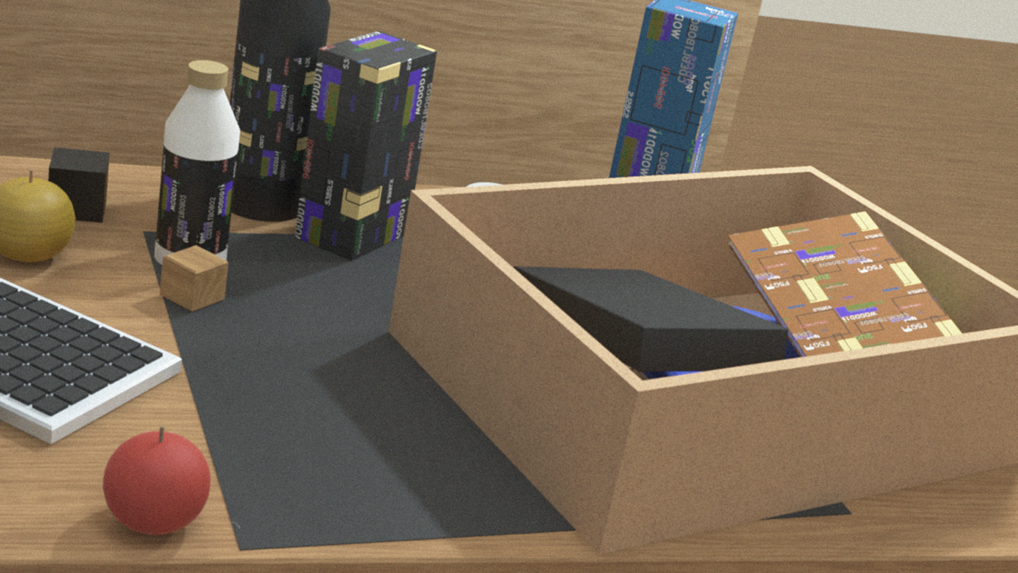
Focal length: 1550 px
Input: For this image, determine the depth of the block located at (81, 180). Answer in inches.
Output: 50.0 inches
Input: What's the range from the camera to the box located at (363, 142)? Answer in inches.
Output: 49.6 inches
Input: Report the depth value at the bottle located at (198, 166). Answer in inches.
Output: 47.0 inches
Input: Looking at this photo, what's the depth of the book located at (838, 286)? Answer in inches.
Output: 46.4 inches
